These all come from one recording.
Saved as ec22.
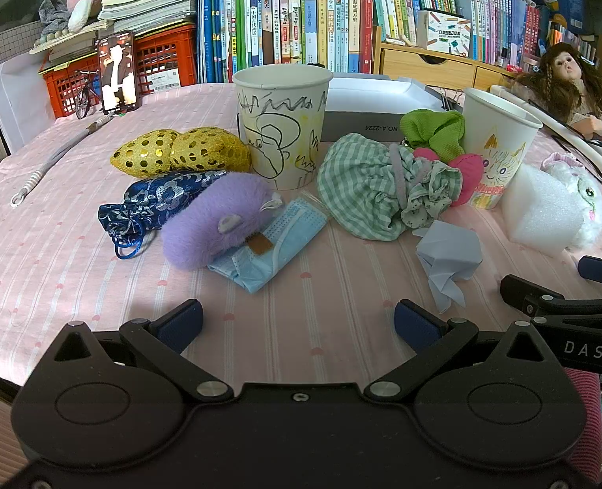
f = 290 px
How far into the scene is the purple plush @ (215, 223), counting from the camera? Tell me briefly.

153 millimeters, roughly.

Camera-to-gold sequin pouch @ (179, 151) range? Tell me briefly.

Depth: 191 millimeters.

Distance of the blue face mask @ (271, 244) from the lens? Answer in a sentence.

I'd estimate 173 millimeters.

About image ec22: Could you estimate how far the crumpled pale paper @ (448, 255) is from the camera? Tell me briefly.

153 millimeters from the camera.

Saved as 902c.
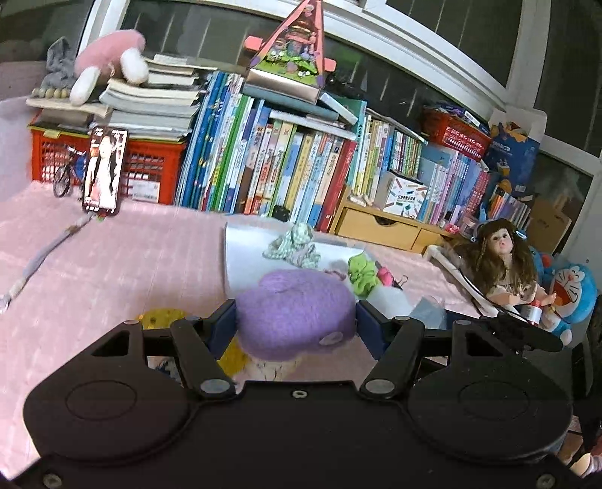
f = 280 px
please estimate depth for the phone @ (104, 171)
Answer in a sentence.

It's 420 millimeters away.

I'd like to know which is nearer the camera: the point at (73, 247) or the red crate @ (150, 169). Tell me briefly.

The point at (73, 247).

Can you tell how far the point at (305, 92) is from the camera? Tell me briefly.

Maybe 564 millimeters.

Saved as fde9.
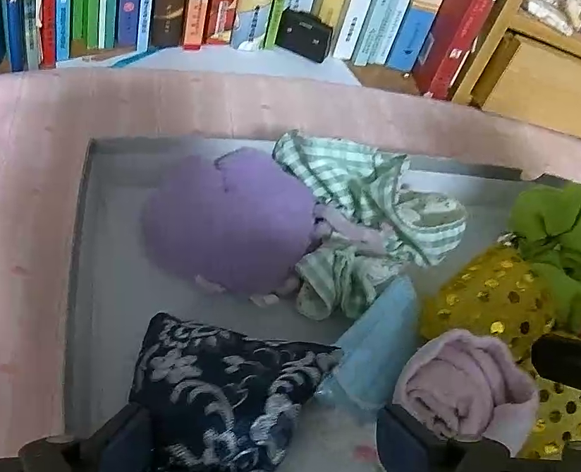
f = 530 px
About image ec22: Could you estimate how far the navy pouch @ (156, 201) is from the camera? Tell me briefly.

179 millimeters, roughly.

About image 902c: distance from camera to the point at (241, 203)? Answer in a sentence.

The camera is 638 millimeters from the point at (241, 203).

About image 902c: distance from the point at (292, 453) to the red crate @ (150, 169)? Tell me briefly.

Around 572 millimeters, point to point.

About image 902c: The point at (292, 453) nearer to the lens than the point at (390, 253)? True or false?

True.

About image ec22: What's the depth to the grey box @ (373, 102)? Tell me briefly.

Depth: 410 millimeters.

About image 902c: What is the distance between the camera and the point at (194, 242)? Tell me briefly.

464 millimeters or so.

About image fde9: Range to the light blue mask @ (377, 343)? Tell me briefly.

Estimated at 213 millimeters.

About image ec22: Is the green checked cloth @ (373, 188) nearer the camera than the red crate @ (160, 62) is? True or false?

True.

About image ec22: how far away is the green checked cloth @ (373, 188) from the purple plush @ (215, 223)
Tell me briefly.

About 101 millimeters.

